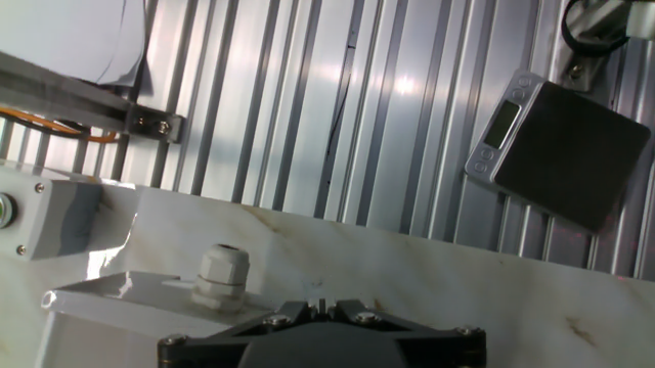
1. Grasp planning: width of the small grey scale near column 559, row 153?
12.4 centimeters
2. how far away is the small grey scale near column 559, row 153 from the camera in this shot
40.2 centimeters
